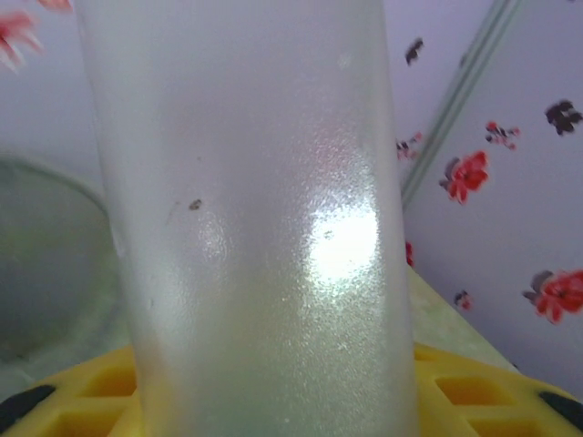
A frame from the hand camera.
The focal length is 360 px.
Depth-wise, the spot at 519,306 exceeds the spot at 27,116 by 0.335 metres.
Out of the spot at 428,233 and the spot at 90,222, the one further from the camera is the spot at 428,233.
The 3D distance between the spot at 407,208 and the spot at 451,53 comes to 0.355 metres.
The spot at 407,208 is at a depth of 0.871 metres.
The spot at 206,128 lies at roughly 0.058 metres from the camera.
